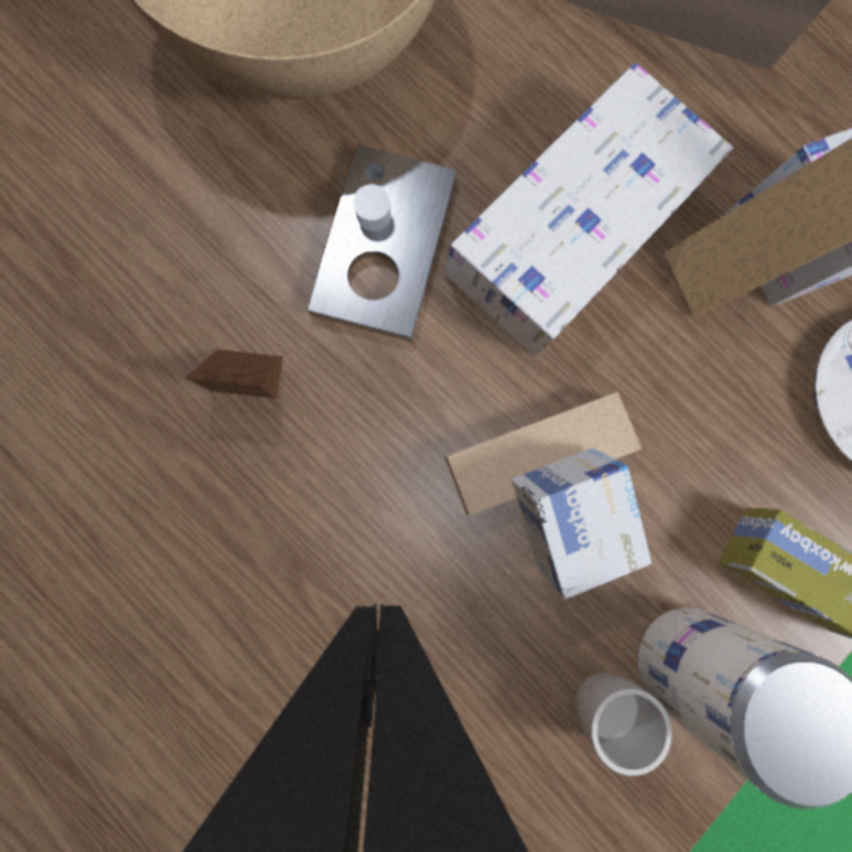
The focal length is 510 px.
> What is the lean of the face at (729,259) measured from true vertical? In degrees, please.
36
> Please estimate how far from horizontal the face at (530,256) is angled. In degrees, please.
0
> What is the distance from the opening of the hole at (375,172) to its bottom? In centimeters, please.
1.0
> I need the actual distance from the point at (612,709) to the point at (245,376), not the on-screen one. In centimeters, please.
33.3
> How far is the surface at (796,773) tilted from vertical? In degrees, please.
90
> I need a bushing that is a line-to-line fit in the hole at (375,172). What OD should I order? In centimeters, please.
1.4
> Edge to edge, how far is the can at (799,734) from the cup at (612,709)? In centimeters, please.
0.4
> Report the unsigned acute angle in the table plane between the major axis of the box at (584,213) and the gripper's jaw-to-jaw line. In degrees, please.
46
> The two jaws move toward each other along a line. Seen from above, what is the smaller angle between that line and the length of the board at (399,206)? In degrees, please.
75
